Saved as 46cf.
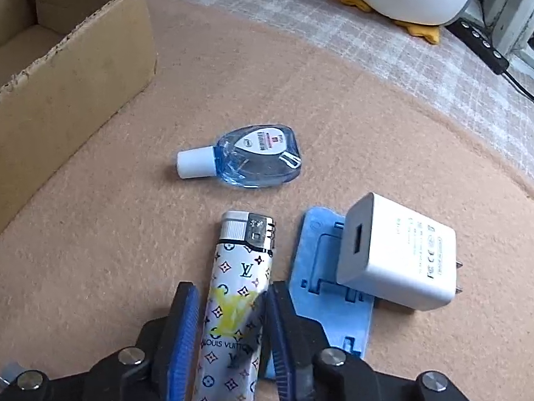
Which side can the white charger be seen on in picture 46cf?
right
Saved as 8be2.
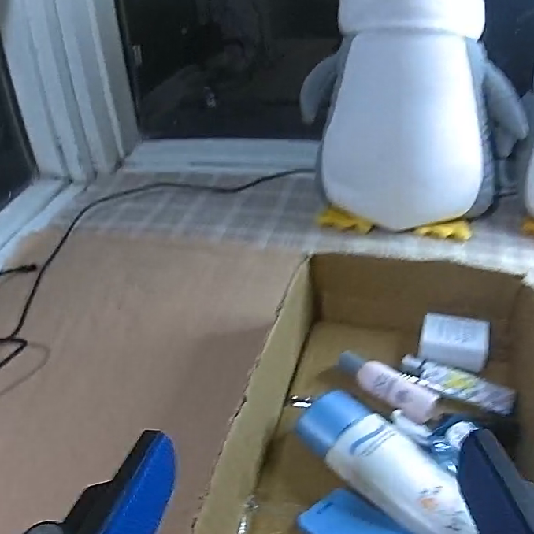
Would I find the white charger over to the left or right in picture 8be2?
right
